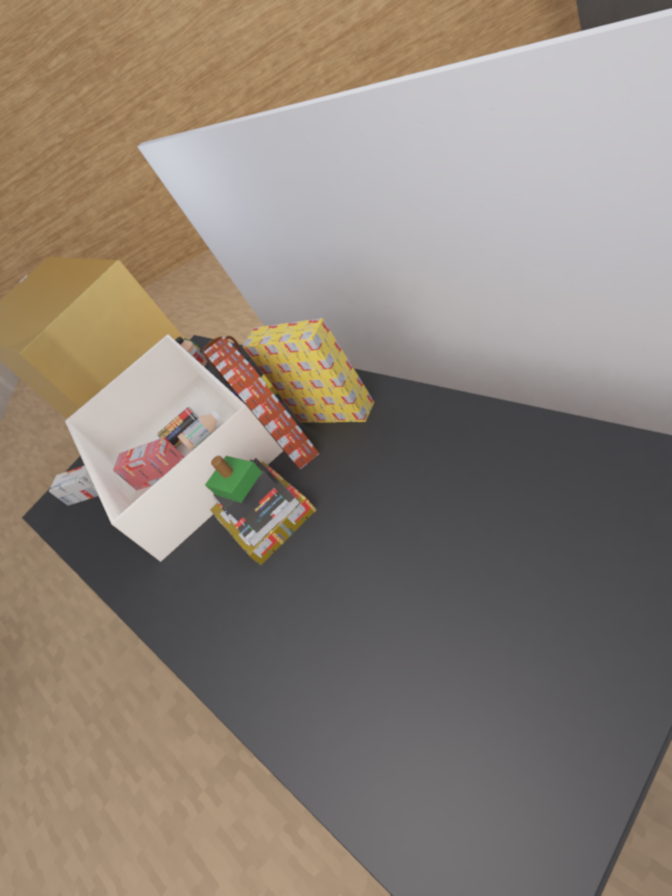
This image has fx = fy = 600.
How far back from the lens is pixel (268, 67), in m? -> 4.04 m
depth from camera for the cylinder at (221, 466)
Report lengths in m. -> 1.25 m
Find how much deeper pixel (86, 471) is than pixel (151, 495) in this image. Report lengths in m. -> 0.37 m
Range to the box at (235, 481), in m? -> 1.25 m
